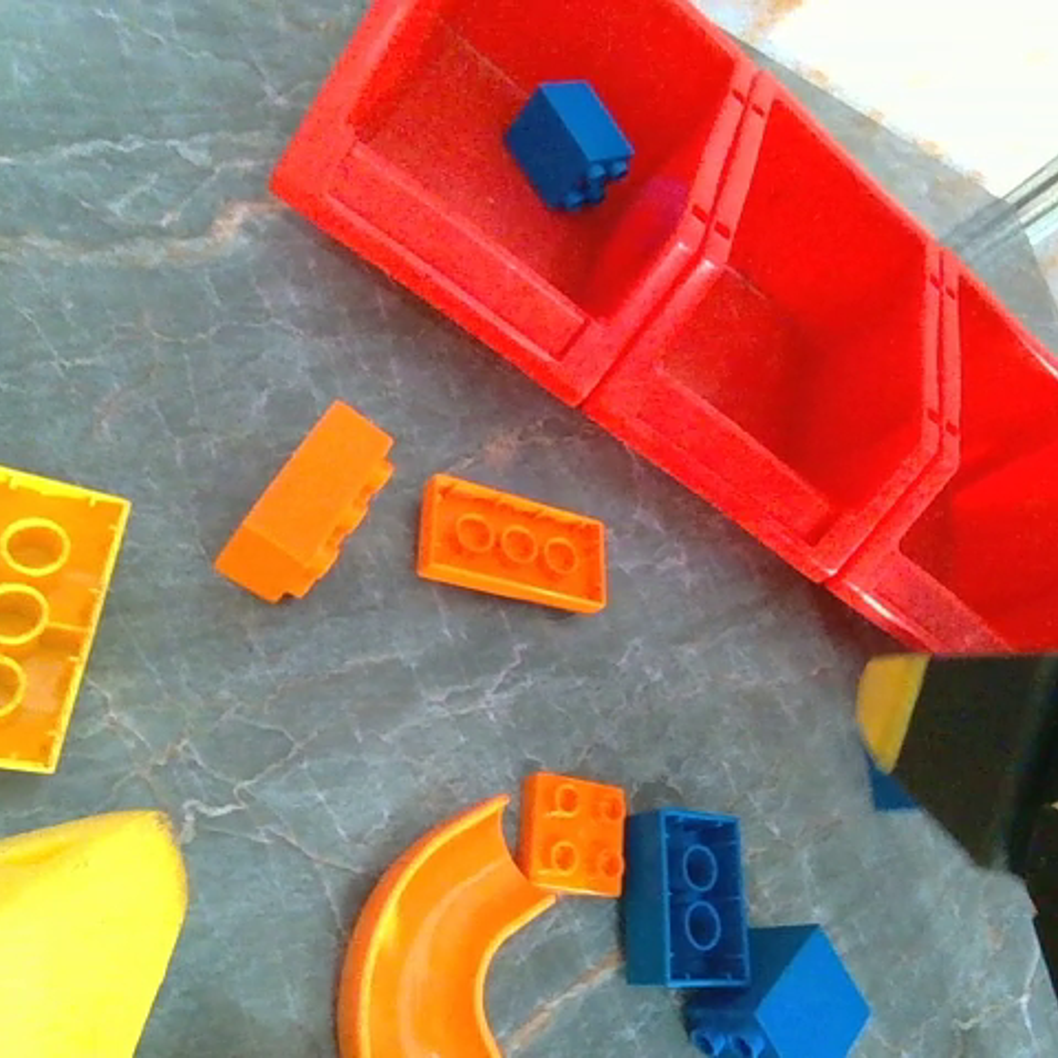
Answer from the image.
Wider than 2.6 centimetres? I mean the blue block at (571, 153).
Yes.

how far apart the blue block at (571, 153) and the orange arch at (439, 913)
28.6 centimetres.

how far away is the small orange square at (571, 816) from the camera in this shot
25.1 centimetres.

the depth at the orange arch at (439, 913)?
21.8 centimetres.

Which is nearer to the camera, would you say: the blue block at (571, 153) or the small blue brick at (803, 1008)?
The small blue brick.

